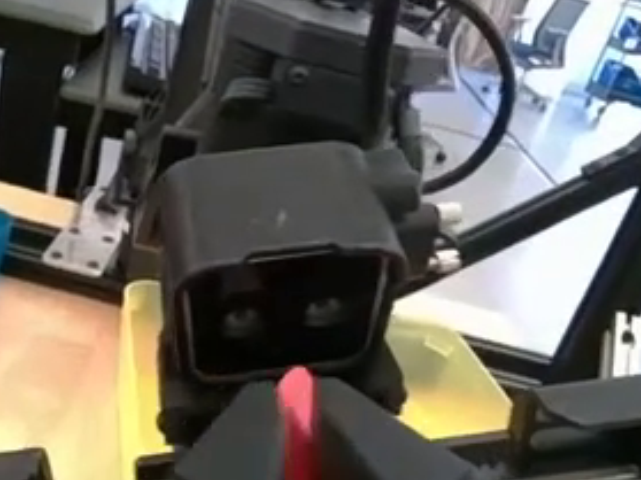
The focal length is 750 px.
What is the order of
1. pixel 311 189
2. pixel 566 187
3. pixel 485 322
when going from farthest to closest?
pixel 485 322 > pixel 566 187 > pixel 311 189

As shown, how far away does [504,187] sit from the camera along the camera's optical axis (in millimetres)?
3957

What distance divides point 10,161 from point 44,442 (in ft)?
1.978

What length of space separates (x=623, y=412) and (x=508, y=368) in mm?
510

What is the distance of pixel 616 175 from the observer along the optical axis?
1.836ft

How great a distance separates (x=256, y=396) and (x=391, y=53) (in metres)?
0.138

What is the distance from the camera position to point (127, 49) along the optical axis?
3.214ft

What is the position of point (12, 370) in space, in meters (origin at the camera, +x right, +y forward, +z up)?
(-0.207, 0.473, -0.088)

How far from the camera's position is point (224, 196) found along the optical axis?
6.37 inches

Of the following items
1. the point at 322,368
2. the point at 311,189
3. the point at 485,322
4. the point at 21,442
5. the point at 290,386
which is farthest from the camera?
the point at 485,322

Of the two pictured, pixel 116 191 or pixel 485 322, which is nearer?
pixel 116 191

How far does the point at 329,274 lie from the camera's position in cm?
16.1

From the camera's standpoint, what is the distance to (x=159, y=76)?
0.932 metres

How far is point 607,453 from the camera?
176mm

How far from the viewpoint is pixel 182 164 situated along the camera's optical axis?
0.169 m

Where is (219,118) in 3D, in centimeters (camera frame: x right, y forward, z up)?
(-3.0, 21.7, 3.5)

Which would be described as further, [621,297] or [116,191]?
[116,191]

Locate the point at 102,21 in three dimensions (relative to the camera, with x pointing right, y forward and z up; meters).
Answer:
(-0.275, 0.913, 0.273)

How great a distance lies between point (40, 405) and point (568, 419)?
371mm

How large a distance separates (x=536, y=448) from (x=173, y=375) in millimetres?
86

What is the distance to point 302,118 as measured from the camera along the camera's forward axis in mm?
214

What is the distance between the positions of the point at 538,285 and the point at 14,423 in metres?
2.932
